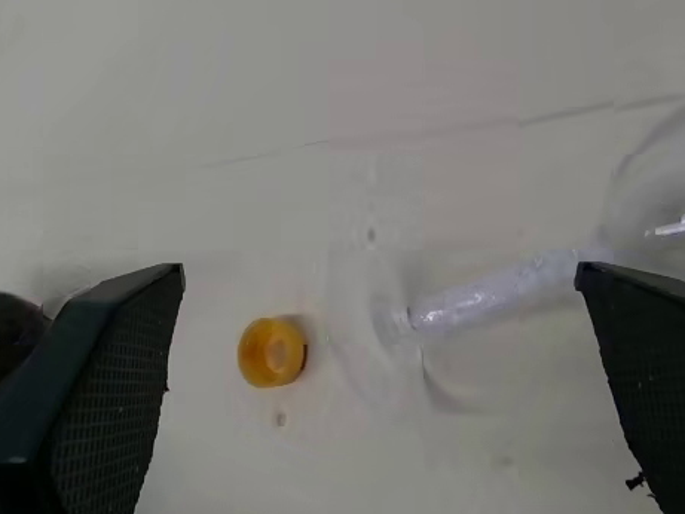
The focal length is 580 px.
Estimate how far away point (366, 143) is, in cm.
28.1
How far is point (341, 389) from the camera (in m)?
0.245
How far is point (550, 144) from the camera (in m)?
0.236
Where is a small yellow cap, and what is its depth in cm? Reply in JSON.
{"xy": [274, 343], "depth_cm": 25.2}
